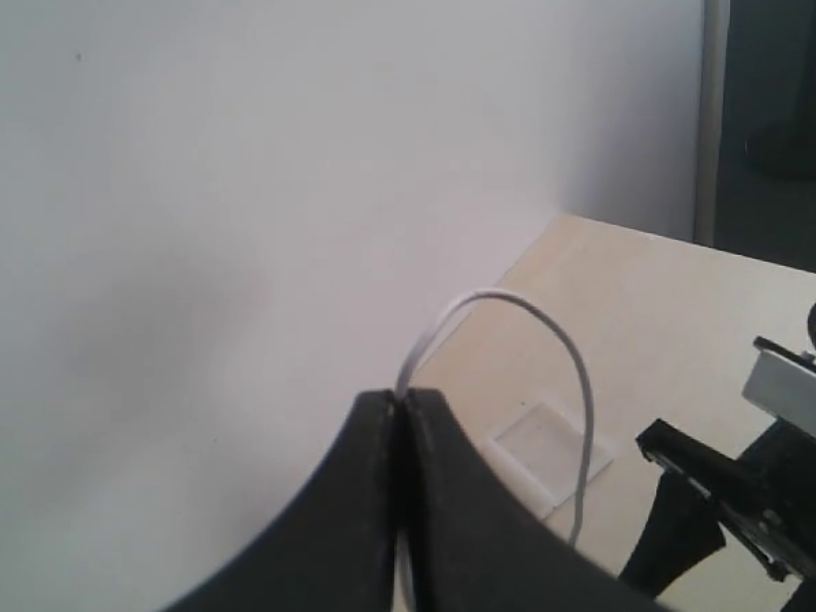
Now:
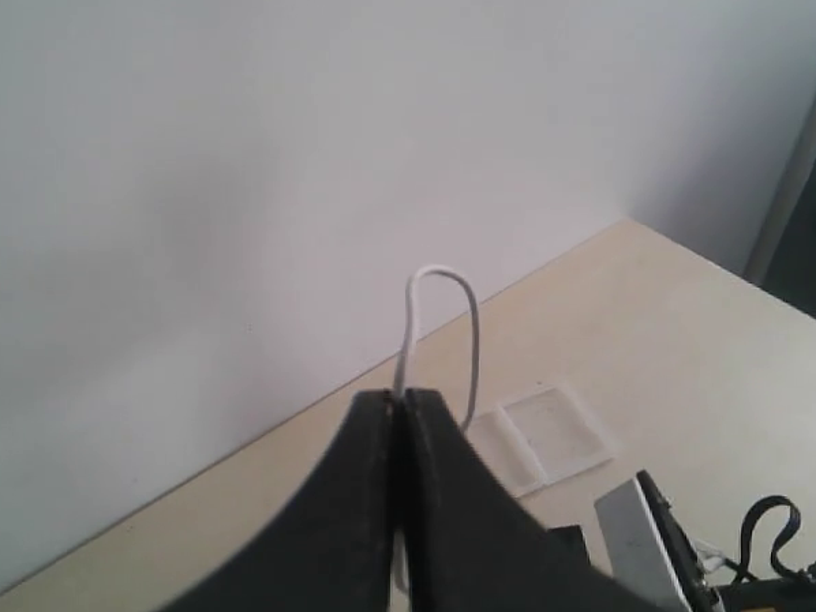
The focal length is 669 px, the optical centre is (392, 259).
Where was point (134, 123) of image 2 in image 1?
[26, 270]
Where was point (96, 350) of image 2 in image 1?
[52, 510]
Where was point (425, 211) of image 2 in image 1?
[359, 268]
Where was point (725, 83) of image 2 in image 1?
[613, 68]
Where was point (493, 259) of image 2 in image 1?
[443, 294]
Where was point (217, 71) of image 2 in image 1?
[100, 195]
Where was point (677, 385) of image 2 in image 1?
[654, 366]
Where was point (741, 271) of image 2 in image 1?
[690, 237]
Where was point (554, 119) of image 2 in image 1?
[460, 145]
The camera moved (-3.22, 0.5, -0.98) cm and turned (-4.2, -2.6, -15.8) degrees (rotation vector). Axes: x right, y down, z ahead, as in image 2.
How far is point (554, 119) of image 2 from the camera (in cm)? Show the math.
In image 1: (460, 145)
Lens distortion: small
Without the rotation = (460, 145) rotated by (4.2, 2.6, 15.8) degrees = (528, 121)
Shift in x = 528 − 554 = -26 px
Pixels from centre = 528 − 392 = 136 px
Depth = (focal length × move right − pixels from centre × move ahead) ÷ shift = (669 × (-3.22) − 136 × (-0.98)) ÷ (-26) = (-2154.18 − (-133.28)) ÷ (-26) = -2020.9 ÷ (-26) = 77.7 cm
